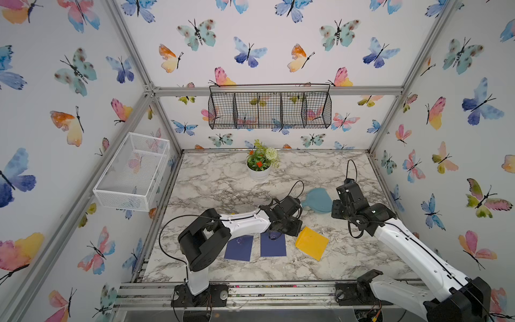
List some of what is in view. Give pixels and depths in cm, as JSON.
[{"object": "potted flower plant", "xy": [260, 160], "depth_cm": 97.3}, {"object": "aluminium base rail", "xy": [262, 294], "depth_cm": 76.7}]
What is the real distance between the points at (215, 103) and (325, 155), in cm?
69.5
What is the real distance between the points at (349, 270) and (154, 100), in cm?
115.3
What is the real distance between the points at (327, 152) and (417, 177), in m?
0.470
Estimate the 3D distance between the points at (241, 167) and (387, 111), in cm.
83.6
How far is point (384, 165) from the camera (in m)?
1.157
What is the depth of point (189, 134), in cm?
118.3
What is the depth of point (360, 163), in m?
1.183
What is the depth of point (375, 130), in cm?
116.2
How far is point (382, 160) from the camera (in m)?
1.176
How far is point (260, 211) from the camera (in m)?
0.619
